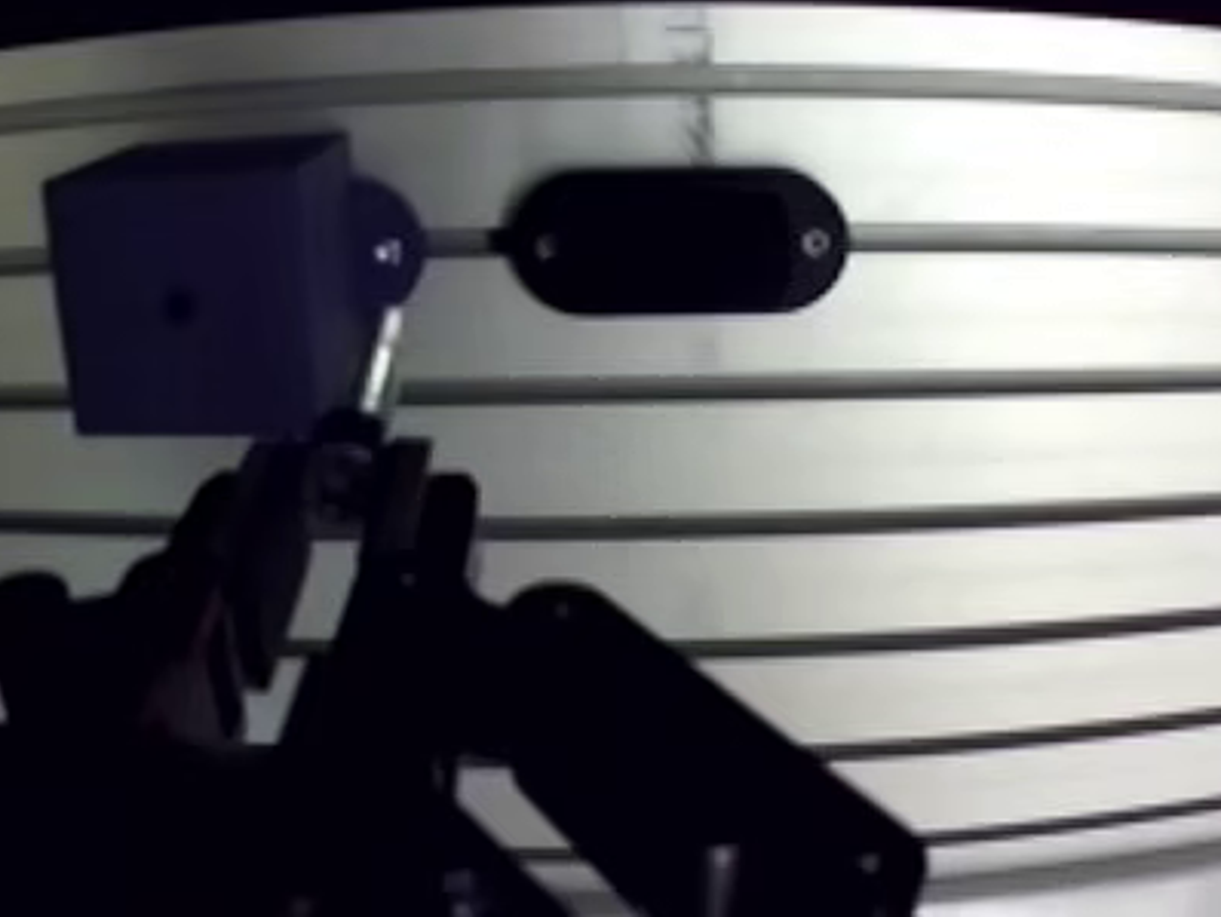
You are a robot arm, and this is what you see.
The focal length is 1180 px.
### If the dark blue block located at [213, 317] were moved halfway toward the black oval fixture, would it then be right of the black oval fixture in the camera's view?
No

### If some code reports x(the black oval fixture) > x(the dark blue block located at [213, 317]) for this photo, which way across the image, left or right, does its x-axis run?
Right

